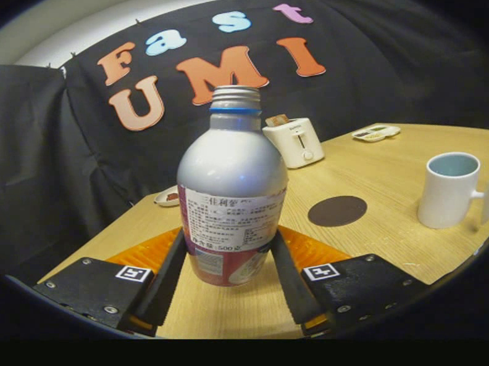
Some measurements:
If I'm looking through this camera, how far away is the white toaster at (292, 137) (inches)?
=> 21.5
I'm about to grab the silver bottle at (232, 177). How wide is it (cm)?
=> 5.7
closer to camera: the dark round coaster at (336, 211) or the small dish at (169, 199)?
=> dark round coaster
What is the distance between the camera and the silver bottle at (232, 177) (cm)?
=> 9.1
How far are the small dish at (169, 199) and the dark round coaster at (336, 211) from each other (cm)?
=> 50.2
